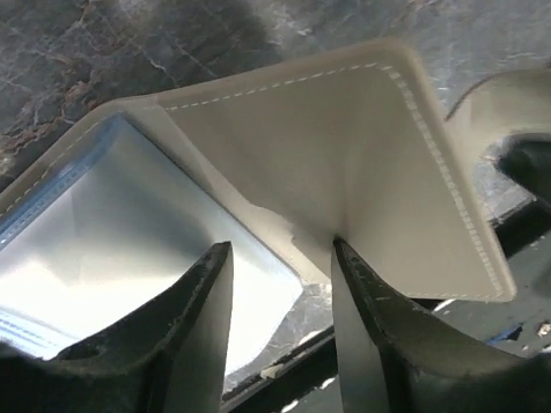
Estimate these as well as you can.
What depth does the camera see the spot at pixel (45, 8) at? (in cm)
11.2

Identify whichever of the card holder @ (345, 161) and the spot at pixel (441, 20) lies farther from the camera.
spot at pixel (441, 20)

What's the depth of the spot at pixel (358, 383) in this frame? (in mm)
93

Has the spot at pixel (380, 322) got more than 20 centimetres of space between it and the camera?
nope

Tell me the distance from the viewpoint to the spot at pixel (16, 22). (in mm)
111

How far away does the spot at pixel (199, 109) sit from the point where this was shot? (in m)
0.128

